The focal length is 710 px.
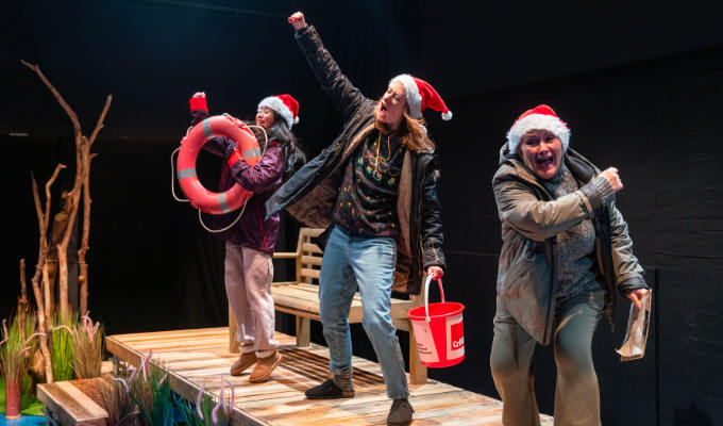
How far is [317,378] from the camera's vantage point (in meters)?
3.90

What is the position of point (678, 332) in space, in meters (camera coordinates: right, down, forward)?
(1.59, 0.60, 3.56)

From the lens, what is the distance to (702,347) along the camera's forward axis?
3443 millimetres

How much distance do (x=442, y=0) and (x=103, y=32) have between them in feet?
8.46

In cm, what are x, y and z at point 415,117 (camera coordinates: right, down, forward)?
(23, -41, 303)

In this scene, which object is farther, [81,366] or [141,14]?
[141,14]

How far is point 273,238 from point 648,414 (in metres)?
2.17

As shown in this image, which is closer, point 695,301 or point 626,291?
point 626,291

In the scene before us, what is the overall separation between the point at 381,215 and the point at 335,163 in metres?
0.32

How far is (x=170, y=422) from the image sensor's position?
3602 millimetres

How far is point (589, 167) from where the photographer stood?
2.50 meters

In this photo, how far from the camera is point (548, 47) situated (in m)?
4.13

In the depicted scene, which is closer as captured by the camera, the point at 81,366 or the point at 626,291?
the point at 626,291

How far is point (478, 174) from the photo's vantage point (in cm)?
484

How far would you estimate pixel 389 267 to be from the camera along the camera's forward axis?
116 inches

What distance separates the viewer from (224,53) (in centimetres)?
584

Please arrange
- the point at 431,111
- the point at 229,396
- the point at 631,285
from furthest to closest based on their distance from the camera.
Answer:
1. the point at 431,111
2. the point at 229,396
3. the point at 631,285

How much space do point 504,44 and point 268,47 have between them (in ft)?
7.66

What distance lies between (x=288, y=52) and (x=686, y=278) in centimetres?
383

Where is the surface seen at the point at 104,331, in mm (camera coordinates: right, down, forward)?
(-2101, 970, 5812)

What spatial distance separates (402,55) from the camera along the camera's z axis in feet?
17.5

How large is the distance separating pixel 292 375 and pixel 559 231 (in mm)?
2163

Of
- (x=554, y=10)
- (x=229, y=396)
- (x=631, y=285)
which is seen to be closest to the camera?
(x=631, y=285)
